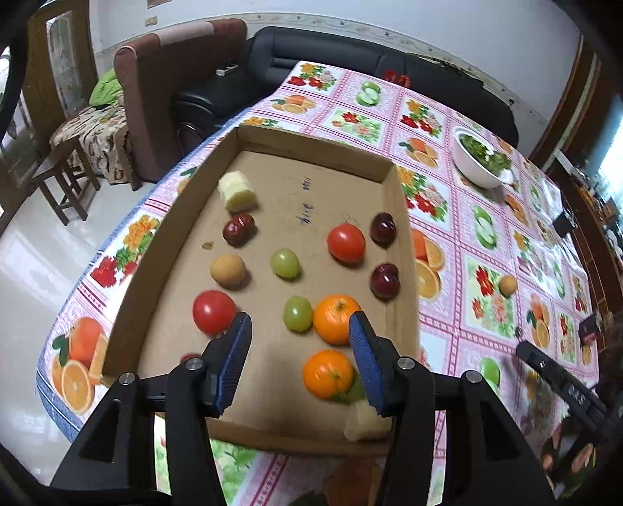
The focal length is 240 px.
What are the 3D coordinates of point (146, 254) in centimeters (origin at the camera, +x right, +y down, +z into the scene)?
(-11.6, -0.1, 15.5)

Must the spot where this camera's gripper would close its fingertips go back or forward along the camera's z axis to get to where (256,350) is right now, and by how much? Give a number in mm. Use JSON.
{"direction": "forward", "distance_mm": 33}

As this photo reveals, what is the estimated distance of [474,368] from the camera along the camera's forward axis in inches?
6.80

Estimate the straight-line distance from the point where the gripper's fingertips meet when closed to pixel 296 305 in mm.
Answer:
36

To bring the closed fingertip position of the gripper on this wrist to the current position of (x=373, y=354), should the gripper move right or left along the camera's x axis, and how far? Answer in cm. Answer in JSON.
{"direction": "right", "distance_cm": 2.9}

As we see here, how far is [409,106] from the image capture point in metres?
0.400

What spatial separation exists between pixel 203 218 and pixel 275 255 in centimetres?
9.0

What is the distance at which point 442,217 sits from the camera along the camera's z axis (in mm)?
277

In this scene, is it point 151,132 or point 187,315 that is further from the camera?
point 151,132

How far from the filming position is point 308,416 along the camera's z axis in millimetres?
142

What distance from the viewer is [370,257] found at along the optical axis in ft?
0.735

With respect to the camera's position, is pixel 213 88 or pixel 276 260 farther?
pixel 213 88

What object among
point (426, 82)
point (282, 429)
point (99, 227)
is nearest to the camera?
point (282, 429)

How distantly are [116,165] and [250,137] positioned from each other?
151.7 cm

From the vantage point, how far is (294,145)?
27.4 centimetres

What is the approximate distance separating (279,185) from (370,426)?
9.52 inches

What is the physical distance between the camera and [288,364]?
0.529ft

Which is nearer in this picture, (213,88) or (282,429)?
(282,429)

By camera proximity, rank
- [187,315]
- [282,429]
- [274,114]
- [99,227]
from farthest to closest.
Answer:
1. [99,227]
2. [274,114]
3. [187,315]
4. [282,429]

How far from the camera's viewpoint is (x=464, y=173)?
334 millimetres

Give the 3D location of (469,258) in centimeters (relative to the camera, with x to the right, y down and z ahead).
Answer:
(21.4, 0.4, 24.7)

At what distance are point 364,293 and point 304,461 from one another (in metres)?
0.147

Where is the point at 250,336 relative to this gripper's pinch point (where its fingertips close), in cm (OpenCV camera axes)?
(-2.4, 0.6, -1.7)

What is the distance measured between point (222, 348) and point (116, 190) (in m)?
1.765

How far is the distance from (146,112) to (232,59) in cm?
70.3

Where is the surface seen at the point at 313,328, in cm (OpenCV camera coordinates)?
(1.1, 5.6, 17.8)

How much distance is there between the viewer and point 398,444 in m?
0.042
